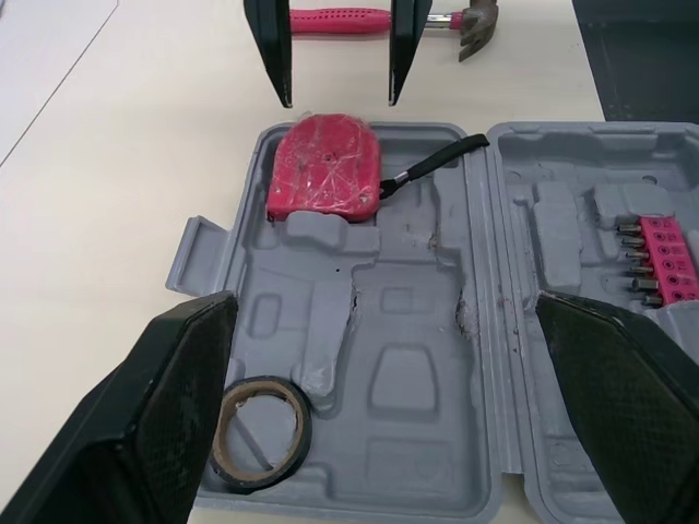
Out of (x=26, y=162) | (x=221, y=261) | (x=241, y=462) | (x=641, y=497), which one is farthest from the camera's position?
(x=26, y=162)

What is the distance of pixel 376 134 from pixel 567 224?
4.42 inches

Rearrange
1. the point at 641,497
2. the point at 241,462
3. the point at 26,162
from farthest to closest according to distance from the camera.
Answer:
the point at 26,162 → the point at 241,462 → the point at 641,497

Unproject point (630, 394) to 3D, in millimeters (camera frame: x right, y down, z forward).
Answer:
(44, 21, 68)

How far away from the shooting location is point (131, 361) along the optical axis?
0.06 m

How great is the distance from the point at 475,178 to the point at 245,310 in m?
0.13

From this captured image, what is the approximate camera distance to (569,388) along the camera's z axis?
8.7cm

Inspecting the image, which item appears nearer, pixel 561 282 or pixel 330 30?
pixel 561 282

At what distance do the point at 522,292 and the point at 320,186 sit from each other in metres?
0.11

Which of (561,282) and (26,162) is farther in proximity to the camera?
(26,162)

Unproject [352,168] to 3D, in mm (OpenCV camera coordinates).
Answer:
(-1, -49, 221)

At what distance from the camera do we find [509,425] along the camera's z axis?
0.524 feet

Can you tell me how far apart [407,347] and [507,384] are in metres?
0.04

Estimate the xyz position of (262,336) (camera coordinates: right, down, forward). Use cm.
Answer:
(-4.0, 3.2, 18.8)

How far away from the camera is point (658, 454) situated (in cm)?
6.2

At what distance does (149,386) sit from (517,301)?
15.8cm

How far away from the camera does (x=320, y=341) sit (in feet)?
0.60

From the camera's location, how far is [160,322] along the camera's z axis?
0.07 metres

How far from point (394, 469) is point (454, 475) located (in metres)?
0.02

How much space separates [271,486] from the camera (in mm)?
155

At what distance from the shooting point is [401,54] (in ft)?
0.58

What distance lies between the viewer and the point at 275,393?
0.566 feet

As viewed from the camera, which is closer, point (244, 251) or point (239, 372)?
point (239, 372)
